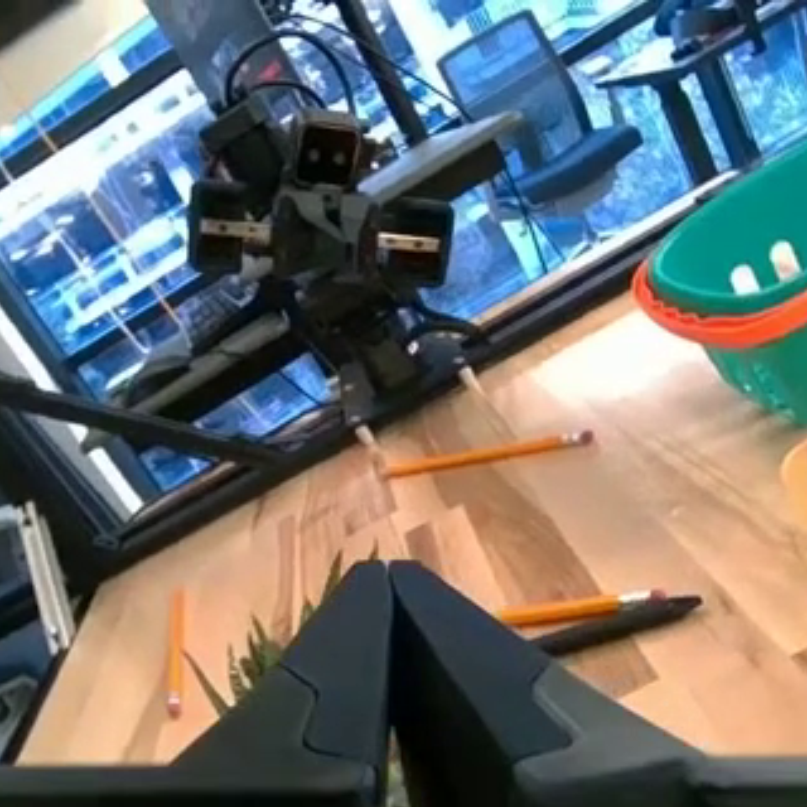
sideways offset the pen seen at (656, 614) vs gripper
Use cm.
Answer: 13.7 centimeters right
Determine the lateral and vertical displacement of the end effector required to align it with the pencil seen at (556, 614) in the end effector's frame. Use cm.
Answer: 10.4 centimeters right / 15.3 centimeters down
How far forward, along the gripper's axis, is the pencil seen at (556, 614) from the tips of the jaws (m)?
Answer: 0.245 meters
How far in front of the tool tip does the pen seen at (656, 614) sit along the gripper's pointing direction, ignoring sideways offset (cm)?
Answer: 21.1 centimeters
